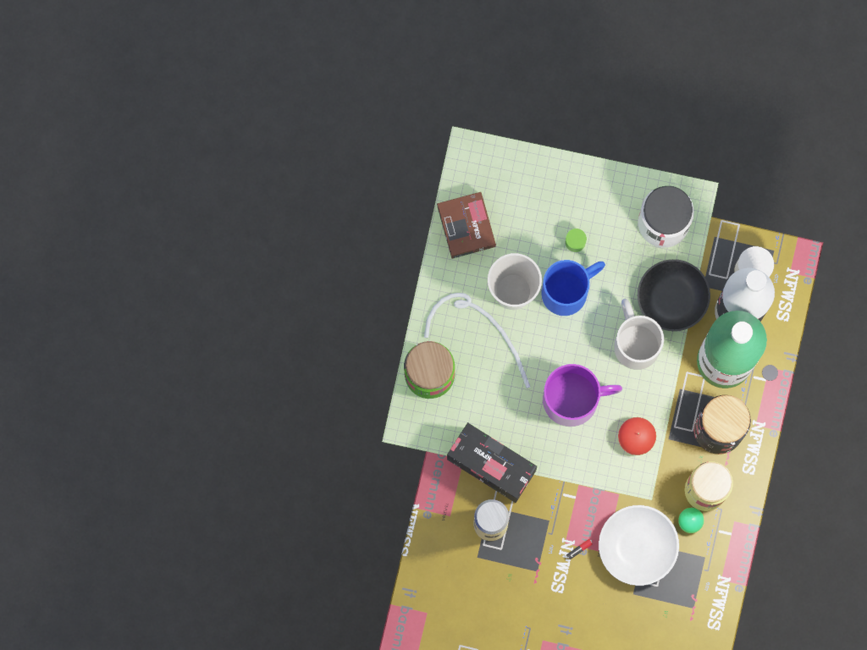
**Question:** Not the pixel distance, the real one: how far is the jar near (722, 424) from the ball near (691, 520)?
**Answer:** 0.18 m

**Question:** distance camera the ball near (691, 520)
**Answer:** 5.07 m

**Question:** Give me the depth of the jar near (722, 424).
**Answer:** 4.98 m

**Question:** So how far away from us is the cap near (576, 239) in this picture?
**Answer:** 5.14 m

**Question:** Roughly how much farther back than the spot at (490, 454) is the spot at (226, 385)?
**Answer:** 0.77 m

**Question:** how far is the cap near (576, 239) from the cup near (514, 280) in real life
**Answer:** 0.12 m

